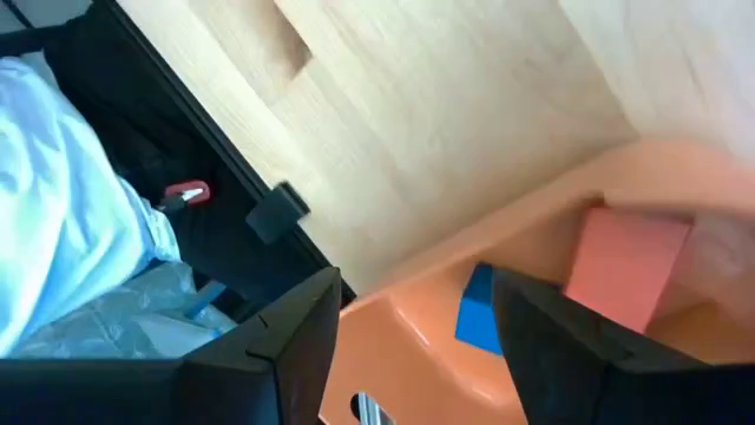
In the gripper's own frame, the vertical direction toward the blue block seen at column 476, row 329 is down.
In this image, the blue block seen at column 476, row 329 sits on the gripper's right.
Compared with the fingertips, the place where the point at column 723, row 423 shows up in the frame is lower.
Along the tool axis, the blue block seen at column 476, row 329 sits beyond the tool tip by 60 mm.
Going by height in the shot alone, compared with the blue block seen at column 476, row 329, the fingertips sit higher.
